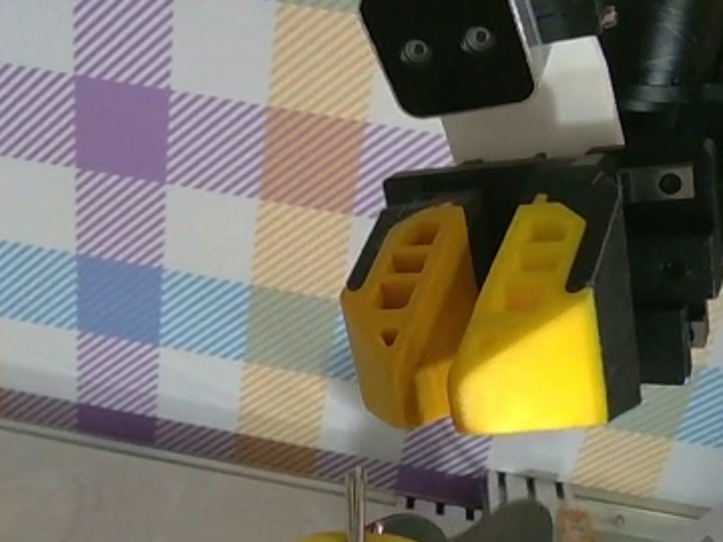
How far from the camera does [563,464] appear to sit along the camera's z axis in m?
0.806

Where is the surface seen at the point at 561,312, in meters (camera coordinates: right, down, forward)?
(0.042, 0.009, 0.167)

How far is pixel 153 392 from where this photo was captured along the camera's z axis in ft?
2.702

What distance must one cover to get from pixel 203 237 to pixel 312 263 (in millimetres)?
106

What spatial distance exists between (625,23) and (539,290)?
0.419ft

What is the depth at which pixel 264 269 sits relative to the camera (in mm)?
753

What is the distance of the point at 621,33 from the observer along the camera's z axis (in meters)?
0.260

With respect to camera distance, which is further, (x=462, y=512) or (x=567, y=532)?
(x=462, y=512)

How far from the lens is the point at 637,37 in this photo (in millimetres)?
259

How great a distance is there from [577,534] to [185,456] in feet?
1.248

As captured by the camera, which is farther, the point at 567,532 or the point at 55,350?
the point at 55,350

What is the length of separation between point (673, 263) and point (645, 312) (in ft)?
0.050

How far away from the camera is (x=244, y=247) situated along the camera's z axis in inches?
29.34

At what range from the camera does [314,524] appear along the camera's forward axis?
2.322ft

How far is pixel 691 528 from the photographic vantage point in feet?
1.554

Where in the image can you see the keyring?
(358, 502)

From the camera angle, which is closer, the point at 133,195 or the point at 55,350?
the point at 133,195

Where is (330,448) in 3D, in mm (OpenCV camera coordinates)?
(-33, 187, 826)
